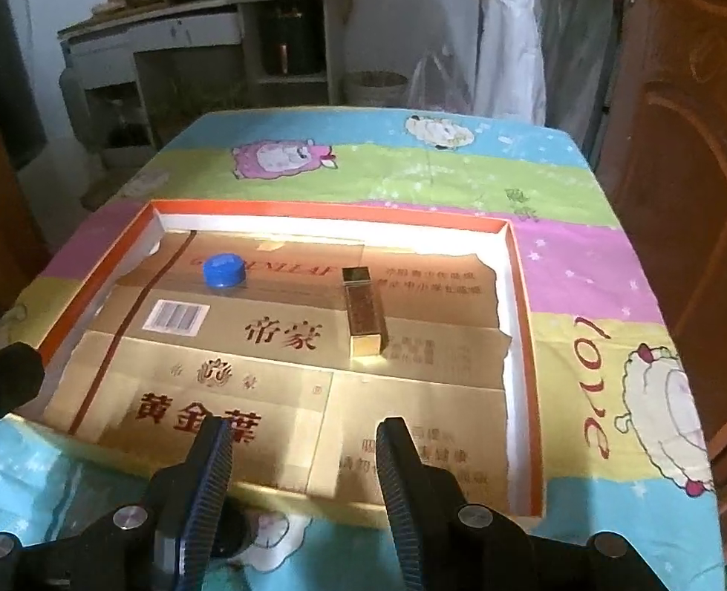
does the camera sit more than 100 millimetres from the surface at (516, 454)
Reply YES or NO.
YES
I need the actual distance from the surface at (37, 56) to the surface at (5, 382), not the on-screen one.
296.3 centimetres
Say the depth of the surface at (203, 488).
8.5 centimetres
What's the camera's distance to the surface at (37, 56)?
194.5 centimetres
